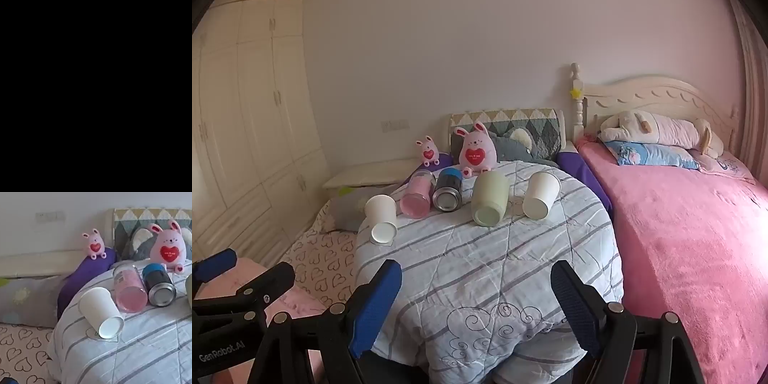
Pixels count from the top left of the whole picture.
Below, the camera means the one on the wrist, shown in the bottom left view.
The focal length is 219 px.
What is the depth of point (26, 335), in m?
1.113
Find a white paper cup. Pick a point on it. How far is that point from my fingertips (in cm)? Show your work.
Where the fingertips would meet: pixel (108, 372), depth ≈ 13.1 cm
White paper cup: pixel (101, 311), depth ≈ 39.2 cm
Forward = object depth - fingertip depth = 39.2 - 13.1 = 26.1 cm
Right of the fingertips ≈ -1.3 cm
Down from the fingertips ≈ -4.3 cm
Distance = sqrt(forward^2 + right^2 + down^2) = sqrt(26.1^2 + (-1.3)^2 + (-4.3)^2) = 26.5 cm
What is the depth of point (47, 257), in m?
1.569
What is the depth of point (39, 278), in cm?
134.9
